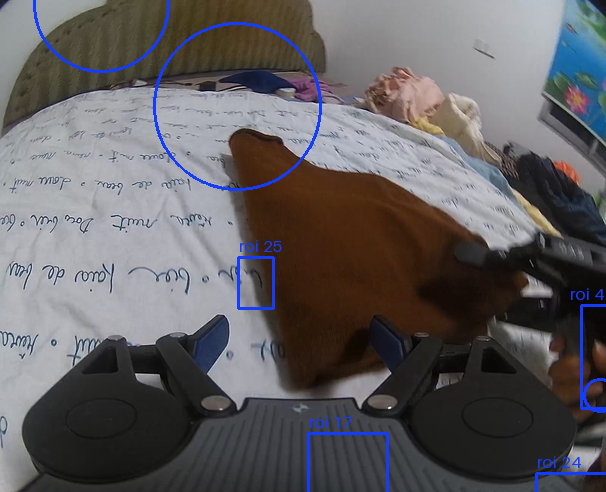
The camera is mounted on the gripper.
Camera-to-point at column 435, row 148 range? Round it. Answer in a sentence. Seen from the camera, the point at column 435, row 148 lies at a depth of 0.58 m.
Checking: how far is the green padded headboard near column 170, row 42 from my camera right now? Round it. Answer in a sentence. The distance between the camera and the green padded headboard near column 170, row 42 comes out to 0.80 m.
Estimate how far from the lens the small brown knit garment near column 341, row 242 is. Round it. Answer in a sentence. The photo places the small brown knit garment near column 341, row 242 at a depth of 0.22 m.
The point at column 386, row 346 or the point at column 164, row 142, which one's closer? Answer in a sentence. Measured from the camera, the closer of the point at column 164, row 142 and the point at column 386, row 346 is the point at column 386, row 346.
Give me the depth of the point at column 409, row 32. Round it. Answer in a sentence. The photo places the point at column 409, row 32 at a depth of 1.51 m.
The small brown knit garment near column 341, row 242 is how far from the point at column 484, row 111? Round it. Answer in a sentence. The distance separating the point at column 484, row 111 and the small brown knit garment near column 341, row 242 is roughly 2.10 m.
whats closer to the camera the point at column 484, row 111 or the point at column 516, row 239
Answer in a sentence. Between the point at column 516, row 239 and the point at column 484, row 111, the nearer to the camera turns out to be the point at column 516, row 239.
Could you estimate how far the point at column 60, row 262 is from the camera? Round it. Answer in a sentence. In camera coordinates, the point at column 60, row 262 has a depth of 0.17 m.
